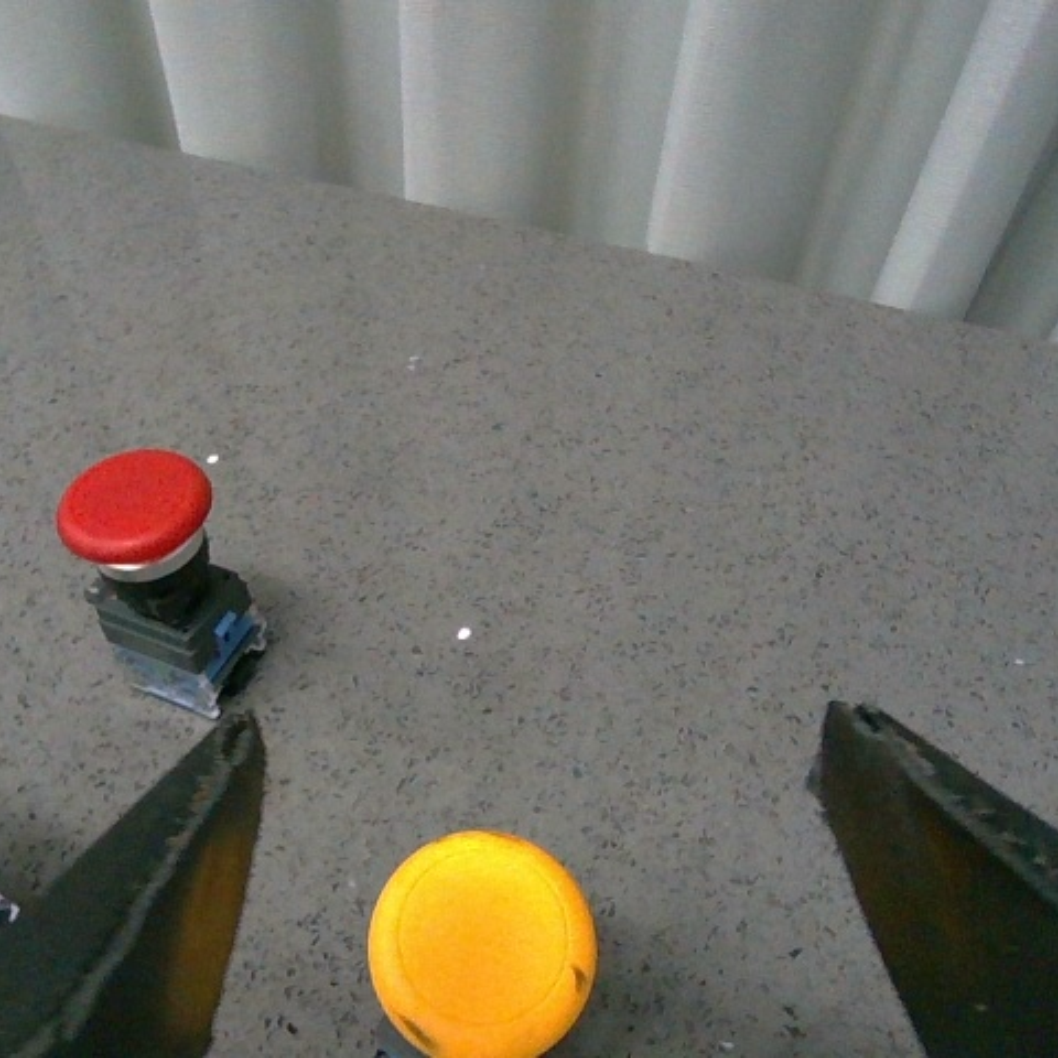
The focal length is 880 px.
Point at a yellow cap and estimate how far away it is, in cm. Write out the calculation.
Pixel: (481, 946)
Edge pixels: (369, 944), (598, 944)
Size in the image = 598 - 369 = 229 px
Physical size ~ 3.8 cm
Depth = focal length * physical size / size in the image = 880 * 3.8 / 229 = 14.6 cm
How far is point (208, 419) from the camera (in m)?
0.36
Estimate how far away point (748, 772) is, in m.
0.25
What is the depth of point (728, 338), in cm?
40.0
